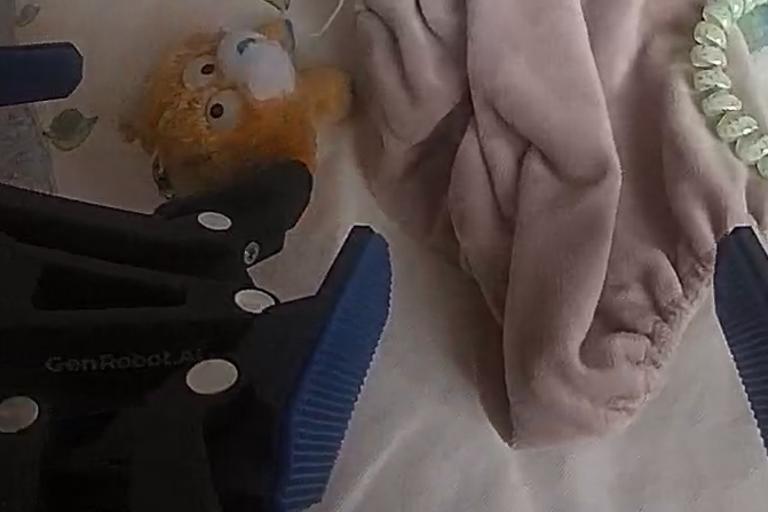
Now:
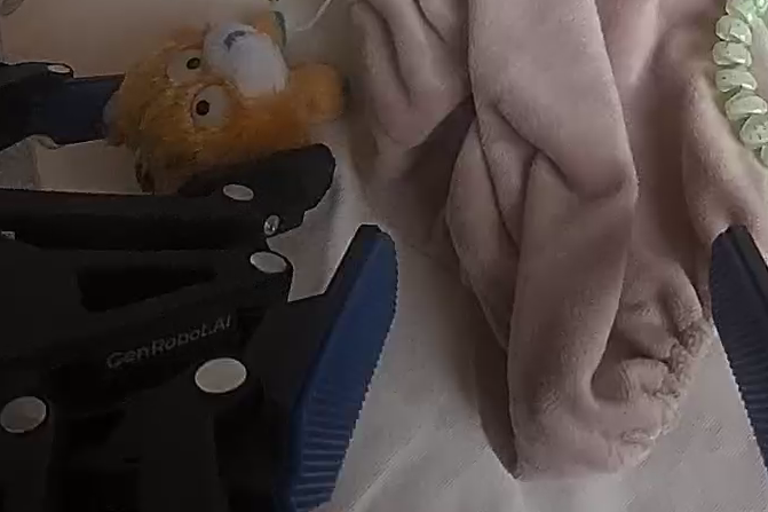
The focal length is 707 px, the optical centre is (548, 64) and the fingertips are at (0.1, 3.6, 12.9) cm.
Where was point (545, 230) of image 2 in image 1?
[537, 215]
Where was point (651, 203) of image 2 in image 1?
[634, 191]
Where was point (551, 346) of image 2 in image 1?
[542, 320]
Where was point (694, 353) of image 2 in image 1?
[675, 328]
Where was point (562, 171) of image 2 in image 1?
[552, 162]
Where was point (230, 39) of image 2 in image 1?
[242, 46]
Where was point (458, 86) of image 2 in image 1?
[457, 86]
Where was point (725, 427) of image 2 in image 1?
[706, 398]
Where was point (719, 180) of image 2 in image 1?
[697, 171]
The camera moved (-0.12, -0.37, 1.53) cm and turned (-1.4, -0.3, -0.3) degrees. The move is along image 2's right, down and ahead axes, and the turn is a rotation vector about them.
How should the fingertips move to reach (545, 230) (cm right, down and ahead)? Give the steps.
In image 1: (537, 215)
Lens distortion: small
Corrected for the turn = (537, 215) rotated by (1.4, 0.3, 0.3) degrees = (540, 197)
Parallax in y = 197 - 230 = -33 px
Pixels from centre = 197 - 64 = 133 px
Depth = (focal length × move down - pixels from centre × move ahead) / parallax = (707 × (-0.37) - 133 × 1.53) / (-33) = (-261.59 - 203.49) / (-33) = -465.08 / (-33) = 14.1 cm
Right of the camera = (x - centre x) × depth / focal length = (545 - 548) × 14.1 / 707 = -0.1 cm
Down from the camera = (y - centre y) × depth / focal length = (230 - 64) × 14.1 / 707 = 3.3 cm
Offset = (right, down, depth) - fingertips = (-0.1, 3.3, 14.1) - (0.1, 3.6, 12.9) = (-0.2, -0.3, 1.2) cm
Is that point where the fingertips would close? maybe
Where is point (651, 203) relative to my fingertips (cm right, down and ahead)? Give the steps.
In image 1: (634, 191)
Lens distortion: small
Corrected for the turn = (634, 191) rotated by (1.4, 0.3, 0.3) degrees = (637, 174)
Parallax in y = 174 - 203 = -29 px
Pixels from centre = 174 - 64 = 110 px
Depth = (focal length × move down - pixels from centre × move ahead) / parallax = (707 × (-0.37) - 110 × 1.53) / (-29) = (-261.59 - 168.3) / (-29) = -429.89 / (-29) = 14.8 cm
Right of the camera = (x - centre x) × depth / focal length = (651 - 548) × 14.8 / 707 = 2.2 cm
Down from the camera = (y - centre y) × depth / focal length = (203 - 64) × 14.8 / 707 = 2.9 cm
Offset = (right, down, depth) - fingertips = (2.2, 2.9, 14.8) - (0.1, 3.6, 12.9) = (2.1, -0.7, 1.9) cm
Is that point where the fingertips would close? no
